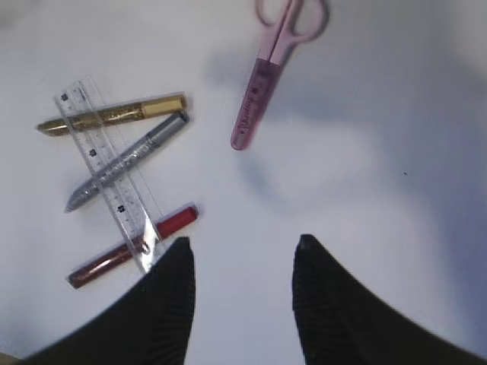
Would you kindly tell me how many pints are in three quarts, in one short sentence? There are six pints in three quarts.
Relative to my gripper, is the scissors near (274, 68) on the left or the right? right
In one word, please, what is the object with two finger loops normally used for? Cutting
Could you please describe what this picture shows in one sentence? A pair of pink scissors, a clear ruler and gold, silver and red pens or markers lie on a white surface, with two dark gripper fingers at the bottom edge.
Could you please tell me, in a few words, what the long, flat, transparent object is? A clear ruler
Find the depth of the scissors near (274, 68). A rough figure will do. roughly 27 centimetres
